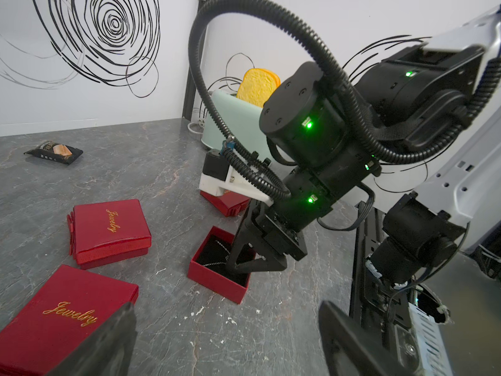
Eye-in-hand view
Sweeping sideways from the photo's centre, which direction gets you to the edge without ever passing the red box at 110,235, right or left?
right
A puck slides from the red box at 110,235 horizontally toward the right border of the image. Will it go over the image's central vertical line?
yes
